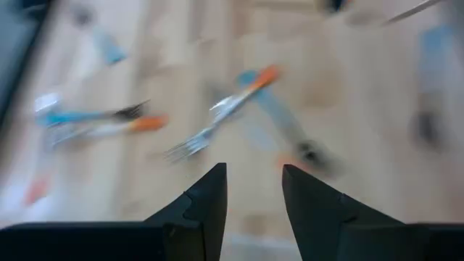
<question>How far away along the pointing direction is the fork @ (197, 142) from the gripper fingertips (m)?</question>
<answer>0.214 m forward.</answer>
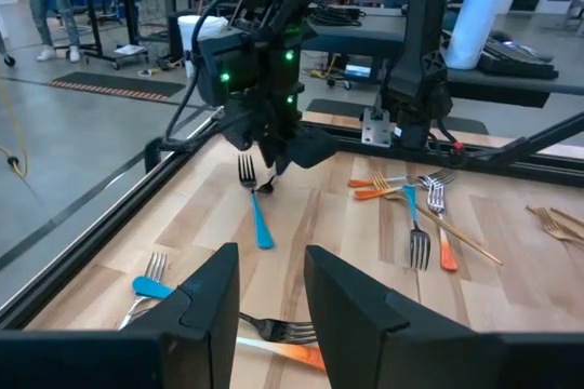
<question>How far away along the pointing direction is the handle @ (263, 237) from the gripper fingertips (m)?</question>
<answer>0.298 m forward.</answer>
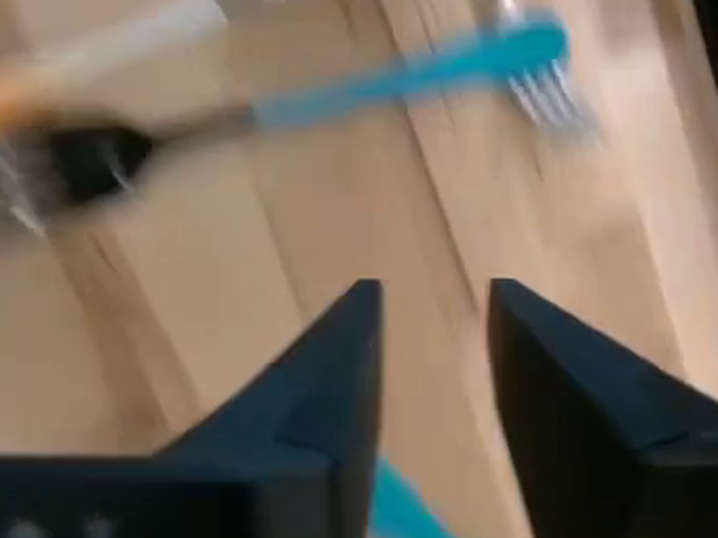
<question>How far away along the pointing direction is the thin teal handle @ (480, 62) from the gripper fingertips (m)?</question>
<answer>0.127 m forward.</answer>
